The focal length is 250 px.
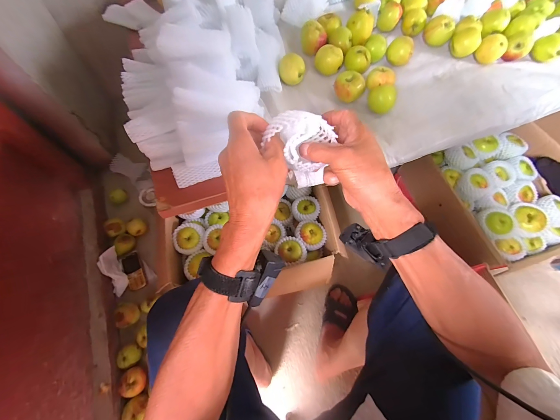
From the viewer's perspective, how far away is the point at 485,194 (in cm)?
66.2

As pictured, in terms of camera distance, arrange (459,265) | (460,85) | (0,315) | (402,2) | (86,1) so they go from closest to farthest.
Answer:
(459,265) < (0,315) < (460,85) < (402,2) < (86,1)

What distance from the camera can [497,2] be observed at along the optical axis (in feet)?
2.12

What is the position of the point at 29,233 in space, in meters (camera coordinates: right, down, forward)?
(-0.599, 0.055, 0.587)

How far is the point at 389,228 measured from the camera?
0.934ft

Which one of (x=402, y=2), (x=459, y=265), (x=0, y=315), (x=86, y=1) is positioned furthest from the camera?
(x=86, y=1)

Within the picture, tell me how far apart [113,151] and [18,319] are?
23.00 inches

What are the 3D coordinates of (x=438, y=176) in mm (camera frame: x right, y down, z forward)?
(470, -98, 726)

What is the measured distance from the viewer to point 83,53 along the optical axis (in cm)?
81.8

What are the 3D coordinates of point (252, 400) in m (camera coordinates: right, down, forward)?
(-0.042, 0.291, 0.376)

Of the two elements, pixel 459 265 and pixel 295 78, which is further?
pixel 295 78

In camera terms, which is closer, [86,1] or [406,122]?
[406,122]

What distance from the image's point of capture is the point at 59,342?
0.58 metres

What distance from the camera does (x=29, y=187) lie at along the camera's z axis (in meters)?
0.62

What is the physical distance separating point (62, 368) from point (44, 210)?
15.61 inches

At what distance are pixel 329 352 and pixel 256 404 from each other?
30.6 centimetres

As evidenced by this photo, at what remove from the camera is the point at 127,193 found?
0.91 metres

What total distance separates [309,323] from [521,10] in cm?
104.2

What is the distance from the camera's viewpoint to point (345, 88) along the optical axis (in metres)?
0.54

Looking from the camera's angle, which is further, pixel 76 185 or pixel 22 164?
pixel 76 185

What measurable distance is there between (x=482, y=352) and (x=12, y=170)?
952 millimetres

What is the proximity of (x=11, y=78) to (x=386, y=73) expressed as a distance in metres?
0.88

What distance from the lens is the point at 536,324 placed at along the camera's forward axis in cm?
78.0
